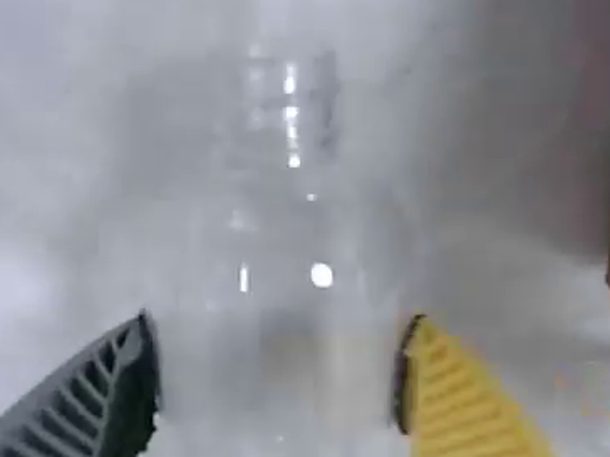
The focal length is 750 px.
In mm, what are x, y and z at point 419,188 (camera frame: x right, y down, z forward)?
(20, -7, 134)

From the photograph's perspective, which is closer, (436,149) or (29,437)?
(29,437)

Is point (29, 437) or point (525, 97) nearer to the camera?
point (29, 437)

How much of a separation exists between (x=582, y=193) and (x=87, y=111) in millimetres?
86

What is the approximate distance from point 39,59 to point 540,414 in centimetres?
11.6

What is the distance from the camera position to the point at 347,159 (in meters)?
0.129

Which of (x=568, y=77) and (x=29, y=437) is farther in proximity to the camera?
(x=568, y=77)

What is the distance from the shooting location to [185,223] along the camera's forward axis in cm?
13.2

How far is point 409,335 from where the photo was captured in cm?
13.0

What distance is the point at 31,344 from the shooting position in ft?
0.464

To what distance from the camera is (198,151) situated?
0.418ft

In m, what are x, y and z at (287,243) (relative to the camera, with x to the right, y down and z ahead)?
(-0.003, 0.003, 0.130)

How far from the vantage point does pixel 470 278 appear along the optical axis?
142 mm

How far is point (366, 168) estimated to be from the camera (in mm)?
130

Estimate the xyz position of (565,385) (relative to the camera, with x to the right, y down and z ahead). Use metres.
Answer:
(0.050, 0.031, 0.152)

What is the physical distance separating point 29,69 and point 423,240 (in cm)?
7.3

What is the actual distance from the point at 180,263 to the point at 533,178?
6.3 cm

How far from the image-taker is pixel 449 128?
130 millimetres

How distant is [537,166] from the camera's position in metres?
0.134

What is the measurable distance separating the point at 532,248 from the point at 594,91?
0.096ft
